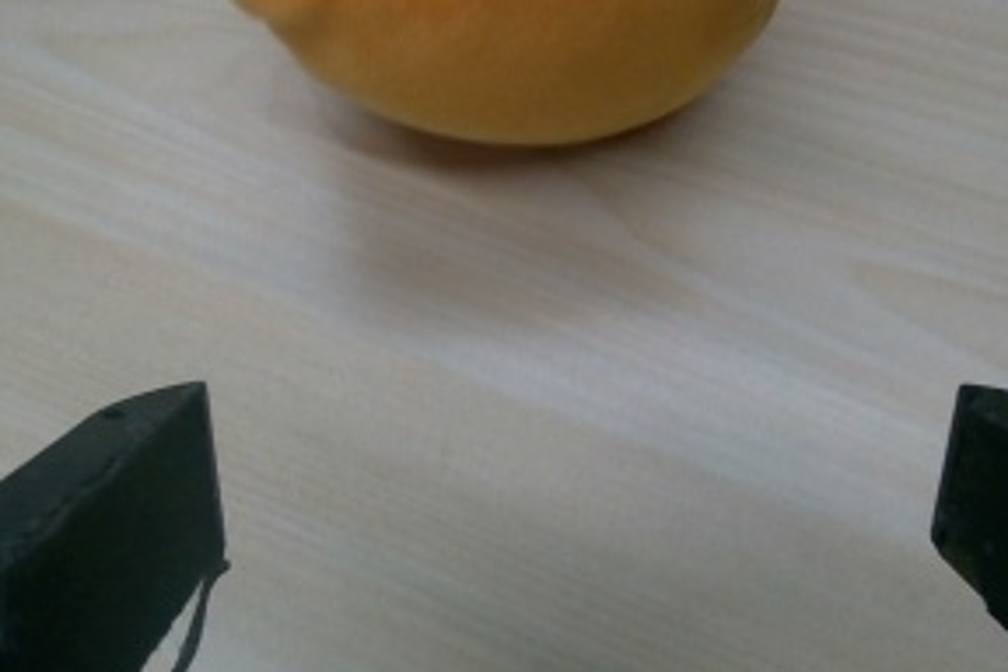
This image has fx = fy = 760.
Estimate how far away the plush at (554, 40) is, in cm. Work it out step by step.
True size: about 10.5 cm
Opposite edges: (281, 40), (754, 40)
Apparent size = 754 - 281 = 473 px
Distance = focal length * true size / apparent size = 760 * 10.5 / 473 = 16.9 cm
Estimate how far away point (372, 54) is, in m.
0.16
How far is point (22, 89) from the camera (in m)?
0.22
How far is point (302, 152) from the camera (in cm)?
21.1
